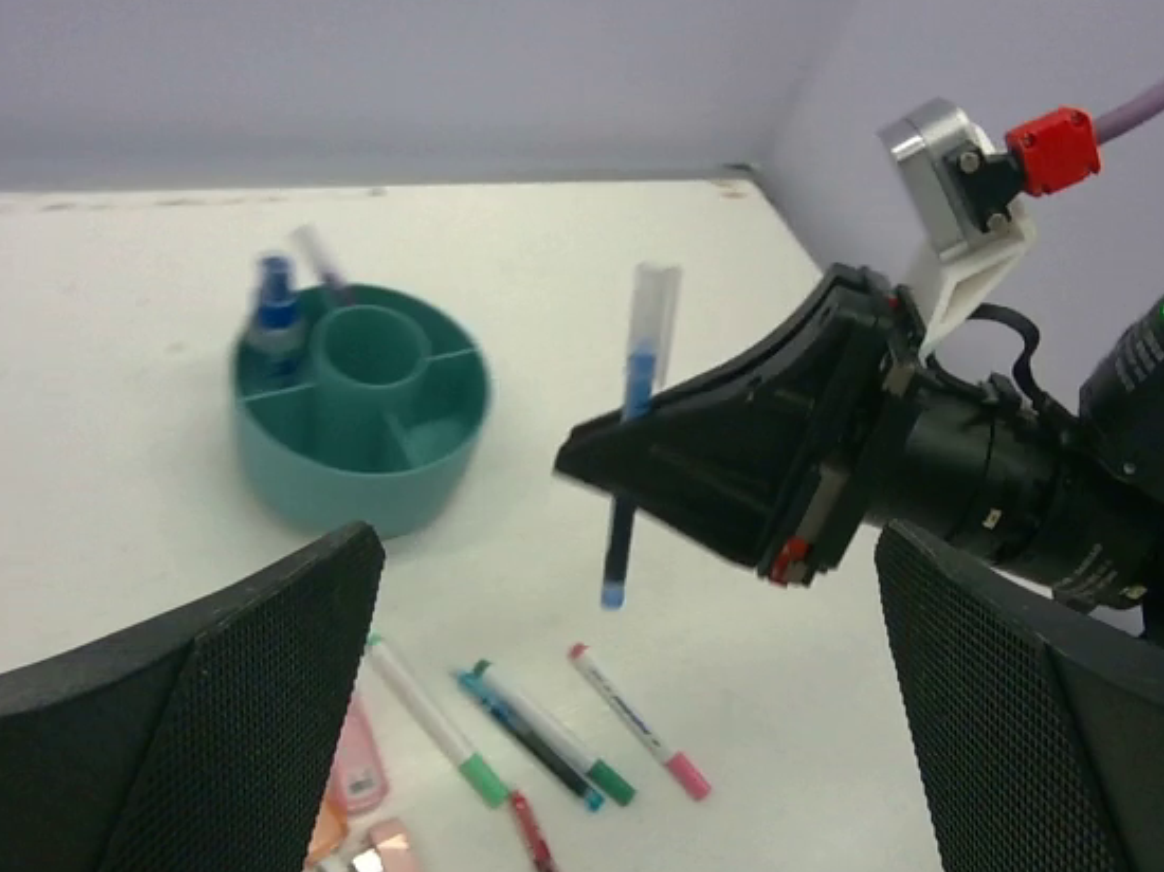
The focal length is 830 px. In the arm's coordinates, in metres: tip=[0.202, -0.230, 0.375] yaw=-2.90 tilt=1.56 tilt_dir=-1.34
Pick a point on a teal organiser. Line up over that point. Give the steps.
Teal organiser: at (362, 437)
Spot straight below the gripper: below the picture
Error right in the picture ≈ -0.070 m
Error up in the picture ≈ 0.248 m
Picture right, in the arm's axes = (cos(yaw), sin(yaw)) = (cos(-2.90), sin(-2.90)) = (-0.971, -0.239)
Picture up, in the arm's axes = (-sin(yaw), cos(yaw)) = (0.239, -0.971)
Move = error right · picture right + error up · picture up = -0.070 · (-0.971, -0.239) + 0.248 · (0.239, -0.971) = (0.127, -0.224) m
New position = tip + move = (0.202, -0.230) + (0.127, -0.224) = (0.329, -0.454) m
Distance to move = √(0.127² + (-0.224)²) = 0.257 m
Lined up before moving (within 0.02 m)? 0.257 ≥ 0.02, so no
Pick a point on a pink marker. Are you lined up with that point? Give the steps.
Pink marker: at (674, 760)
Spot straight below the gripper: below the picture
Error right in the picture ≈ 0.156 m
Error up in the picture ≈ 0.111 m
Picture right, in the arm's axes = (cos(yaw), sin(yaw)) = (cos(-2.90), sin(-2.90)) = (-0.971, -0.239)
Picture up, in the arm's axes = (-sin(yaw), cos(yaw)) = (0.239, -0.971)
Move = error right · picture right + error up · picture up = 0.156 · (-0.971, -0.239) + 0.111 · (0.239, -0.971) = (-0.125, -0.145) m
New position = tip + move = (0.202, -0.230) + (-0.125, -0.145) = (0.077, -0.375) m
Distance to move = √((-0.125)² + (-0.145)²) = 0.191 m
Lined up (within 0.02 m)? 0.191 ≥ 0.02, so no
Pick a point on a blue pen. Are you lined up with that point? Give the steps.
Blue pen: at (470, 684)
Spot straight below the gripper: below the picture
Error right in the picture ≈ 0.025 m
Error up in the picture ≈ 0.140 m
Picture right, in the arm's axes = (cos(yaw), sin(yaw)) = (cos(-2.90), sin(-2.90)) = (-0.971, -0.239)
Picture up, in the arm's axes = (-sin(yaw), cos(yaw)) = (0.239, -0.971)
Move = error right · picture right + error up · picture up = 0.025 · (-0.971, -0.239) + 0.140 · (0.239, -0.971) = (0.009, -0.142) m
New position = tip + move = (0.202, -0.230) + (0.009, -0.142) = (0.211, -0.372) m
Distance to move = √(0.009² + (-0.142)²) = 0.142 m
Lined up (within 0.02 m)? 0.142 ≥ 0.02, so no
